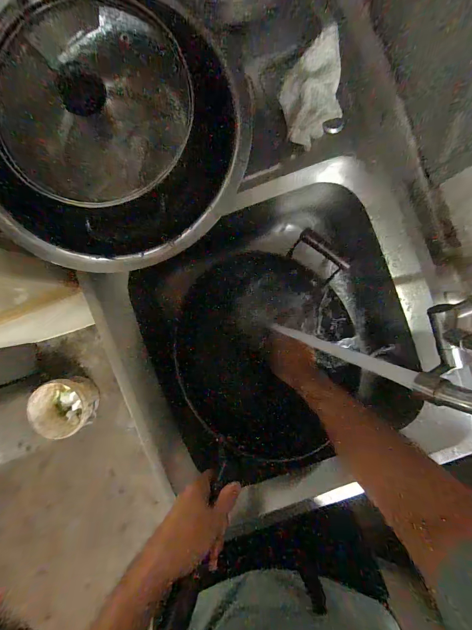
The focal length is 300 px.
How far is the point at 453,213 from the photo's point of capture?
1.317 ft

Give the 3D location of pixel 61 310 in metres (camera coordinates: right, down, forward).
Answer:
(-0.685, -0.016, 1.159)

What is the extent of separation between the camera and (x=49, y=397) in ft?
3.755

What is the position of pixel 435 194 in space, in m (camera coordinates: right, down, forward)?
(0.283, -0.170, 0.419)

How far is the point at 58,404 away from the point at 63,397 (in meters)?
0.033

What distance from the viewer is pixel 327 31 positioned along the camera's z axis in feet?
1.329

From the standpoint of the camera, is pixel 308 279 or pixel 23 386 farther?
pixel 23 386

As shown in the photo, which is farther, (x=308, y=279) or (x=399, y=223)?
(x=308, y=279)

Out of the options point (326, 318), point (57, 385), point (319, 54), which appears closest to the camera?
point (319, 54)

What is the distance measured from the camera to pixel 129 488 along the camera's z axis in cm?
128.5

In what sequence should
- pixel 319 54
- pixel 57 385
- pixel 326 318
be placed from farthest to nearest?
pixel 57 385, pixel 326 318, pixel 319 54

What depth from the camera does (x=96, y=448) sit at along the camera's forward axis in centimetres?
124.7

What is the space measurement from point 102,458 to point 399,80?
1.489 m

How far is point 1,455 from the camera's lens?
1.195 meters

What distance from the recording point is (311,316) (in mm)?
536

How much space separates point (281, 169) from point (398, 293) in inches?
10.44

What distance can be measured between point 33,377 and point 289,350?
121.0cm

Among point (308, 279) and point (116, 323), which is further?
point (308, 279)

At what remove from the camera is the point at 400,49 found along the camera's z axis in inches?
15.79

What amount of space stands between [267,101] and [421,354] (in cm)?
44.5

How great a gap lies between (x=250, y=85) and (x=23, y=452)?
147.1 cm

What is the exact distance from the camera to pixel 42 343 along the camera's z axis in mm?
1254

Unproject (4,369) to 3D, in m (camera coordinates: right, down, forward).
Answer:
(-0.852, 0.199, 1.088)
